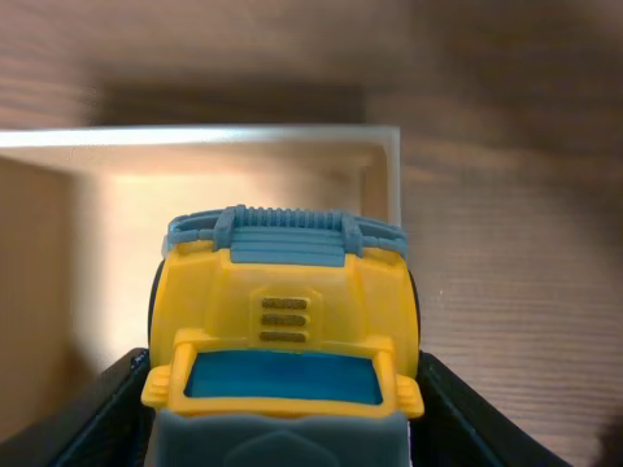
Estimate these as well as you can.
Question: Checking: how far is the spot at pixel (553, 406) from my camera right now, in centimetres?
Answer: It's 25.7cm away.

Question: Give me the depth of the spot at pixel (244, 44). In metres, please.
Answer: 0.259m.

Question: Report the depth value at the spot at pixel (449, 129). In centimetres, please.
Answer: The depth is 25.9cm.

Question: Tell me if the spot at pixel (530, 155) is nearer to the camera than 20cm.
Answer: No

